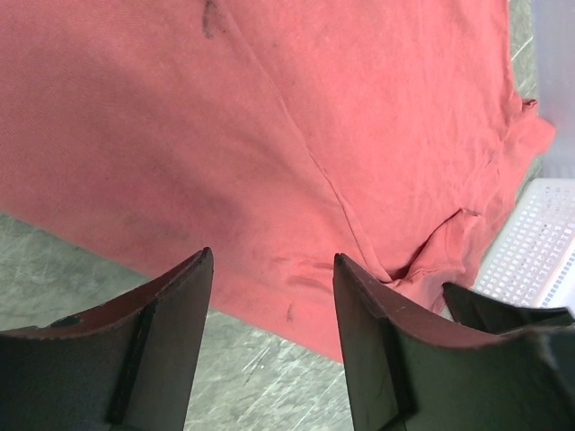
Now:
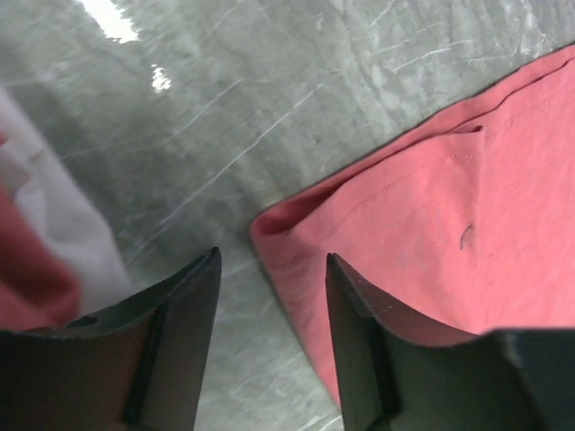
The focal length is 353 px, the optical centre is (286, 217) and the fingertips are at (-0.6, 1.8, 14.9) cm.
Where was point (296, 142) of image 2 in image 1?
out of view
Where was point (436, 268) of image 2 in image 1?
[178, 71]
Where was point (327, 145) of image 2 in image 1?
out of view
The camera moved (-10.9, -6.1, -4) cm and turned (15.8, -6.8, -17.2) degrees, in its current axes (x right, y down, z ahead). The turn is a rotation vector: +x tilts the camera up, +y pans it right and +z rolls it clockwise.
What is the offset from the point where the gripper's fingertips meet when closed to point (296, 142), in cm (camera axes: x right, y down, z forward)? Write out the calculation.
In image 1: out of view, so can't triangulate
Estimated depth ≈ 15.1 cm
Right of the camera = (x − centre x) × depth / focal length = (296 − 286) × 15.1 / 353 = 0.4 cm
Down from the camera = (y − centre y) × depth / focal length = (142 − 217) × 15.1 / 353 = -3.2 cm
From the fingertips = (right, down, depth) − fingertips = (0.4, -3.2, 15.1) − (-0.6, 1.8, 14.9) = (1.0, -5.0, 0.2) cm
Between the fingers? no
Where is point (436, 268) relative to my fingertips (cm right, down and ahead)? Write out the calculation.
In image 1: (178, 71)
Lens distortion: small
Corrected for the turn = (178, 71) rotated by (-15.8, 6.8, 17.2) degrees = (258, 160)
Parallax in x = 258 − 436 = -178 px
Pixels from centre = 258 − 286 = -28 px
Depth = (focal length × move right − pixels from centre × move ahead) / parallax = (353 × (-10.9) − (-28) × (-4)) / (-178) = (-3847.7 − 112) / (-178) = -3959.7 / (-178) = 22.2 cm
Right of the camera = (x − centre x) × depth / focal length = (436 − 286) × 22.2 / 353 = 9.4 cm
Down from the camera = (y − centre y) × depth / focal length = (268 − 217) × 22.2 / 353 = 3.2 cm
From the fingertips = (right, down, depth) − fingertips = (9.4, 3.2, 22.2) − (-0.6, 1.8, 14.9) = (10.0, 1.4, 7.3) cm
Between the fingers? no
